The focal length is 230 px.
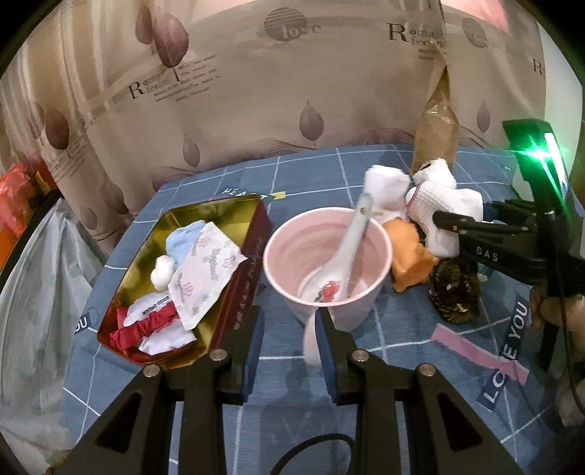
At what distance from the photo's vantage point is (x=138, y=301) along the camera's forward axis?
221mm

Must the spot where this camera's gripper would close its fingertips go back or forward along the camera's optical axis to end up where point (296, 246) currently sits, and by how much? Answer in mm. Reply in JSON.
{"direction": "forward", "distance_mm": 70}

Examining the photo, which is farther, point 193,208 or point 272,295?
point 193,208

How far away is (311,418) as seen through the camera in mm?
144

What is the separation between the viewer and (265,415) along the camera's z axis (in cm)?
15.3

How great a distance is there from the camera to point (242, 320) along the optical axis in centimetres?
20.7

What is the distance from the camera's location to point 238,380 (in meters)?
0.068

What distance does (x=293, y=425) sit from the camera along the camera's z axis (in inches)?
5.64

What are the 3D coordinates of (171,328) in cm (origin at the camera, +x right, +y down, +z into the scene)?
(-12.4, 8.1, 20.5)

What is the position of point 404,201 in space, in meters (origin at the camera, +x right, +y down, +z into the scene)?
(0.133, -0.058, 0.229)

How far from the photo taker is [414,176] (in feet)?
0.973

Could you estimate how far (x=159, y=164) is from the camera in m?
0.487

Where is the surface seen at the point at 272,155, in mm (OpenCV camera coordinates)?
(-36, -219, 474)

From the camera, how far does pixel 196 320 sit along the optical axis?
0.664ft

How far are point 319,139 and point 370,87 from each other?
0.167 meters

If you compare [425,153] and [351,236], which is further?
[425,153]

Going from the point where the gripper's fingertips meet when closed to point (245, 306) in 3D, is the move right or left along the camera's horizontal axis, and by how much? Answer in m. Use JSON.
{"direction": "left", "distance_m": 0.043}

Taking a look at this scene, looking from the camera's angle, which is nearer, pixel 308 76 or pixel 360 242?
pixel 360 242

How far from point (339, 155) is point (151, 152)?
0.459 m

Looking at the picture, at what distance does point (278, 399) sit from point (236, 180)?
1.297 ft

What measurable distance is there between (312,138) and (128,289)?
448 millimetres

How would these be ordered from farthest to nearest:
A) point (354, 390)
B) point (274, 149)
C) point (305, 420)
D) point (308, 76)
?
point (274, 149)
point (308, 76)
point (305, 420)
point (354, 390)

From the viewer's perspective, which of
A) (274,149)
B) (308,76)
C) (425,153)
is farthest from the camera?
(274,149)

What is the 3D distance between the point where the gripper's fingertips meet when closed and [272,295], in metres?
0.109

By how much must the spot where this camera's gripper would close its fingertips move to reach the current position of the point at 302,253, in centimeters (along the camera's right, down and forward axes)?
(1.3, -3.3, 7.6)

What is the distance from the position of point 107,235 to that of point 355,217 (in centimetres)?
71.9

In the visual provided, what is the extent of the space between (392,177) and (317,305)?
0.592 ft
